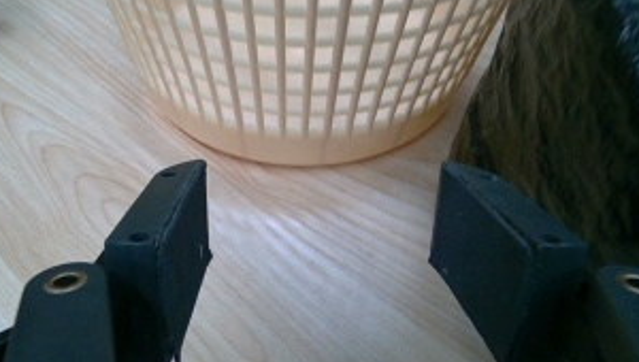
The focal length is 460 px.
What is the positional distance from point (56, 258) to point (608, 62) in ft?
0.66

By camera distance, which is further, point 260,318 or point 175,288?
point 260,318

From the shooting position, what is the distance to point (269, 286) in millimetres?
188

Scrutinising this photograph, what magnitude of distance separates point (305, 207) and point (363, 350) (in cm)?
6.6

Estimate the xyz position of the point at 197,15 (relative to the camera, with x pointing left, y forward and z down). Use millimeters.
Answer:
(41, 152, -56)

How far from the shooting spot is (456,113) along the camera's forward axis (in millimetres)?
254

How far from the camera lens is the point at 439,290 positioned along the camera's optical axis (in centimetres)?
19.2

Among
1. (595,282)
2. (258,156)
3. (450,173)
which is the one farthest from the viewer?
(258,156)

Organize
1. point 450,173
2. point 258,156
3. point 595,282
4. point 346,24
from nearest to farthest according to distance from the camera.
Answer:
point 595,282 < point 450,173 < point 346,24 < point 258,156

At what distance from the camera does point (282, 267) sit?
0.19 metres

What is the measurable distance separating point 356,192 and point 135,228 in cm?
15.4

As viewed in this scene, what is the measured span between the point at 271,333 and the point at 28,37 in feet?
0.81

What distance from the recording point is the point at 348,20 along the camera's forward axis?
5.86 inches

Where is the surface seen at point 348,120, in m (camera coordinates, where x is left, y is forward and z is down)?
(-0.012, 0.194, -0.025)

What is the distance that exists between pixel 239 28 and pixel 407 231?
0.11m

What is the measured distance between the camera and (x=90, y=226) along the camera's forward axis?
7.83 inches

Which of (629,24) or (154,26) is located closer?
(629,24)

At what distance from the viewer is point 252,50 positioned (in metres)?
0.16

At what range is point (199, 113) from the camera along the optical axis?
0.20m

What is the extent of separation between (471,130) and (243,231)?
0.10m

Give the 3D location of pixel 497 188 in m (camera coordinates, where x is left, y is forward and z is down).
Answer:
(-0.033, 0.090, 0.001)

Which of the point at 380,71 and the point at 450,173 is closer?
the point at 450,173

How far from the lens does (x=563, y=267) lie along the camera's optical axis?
0.237ft
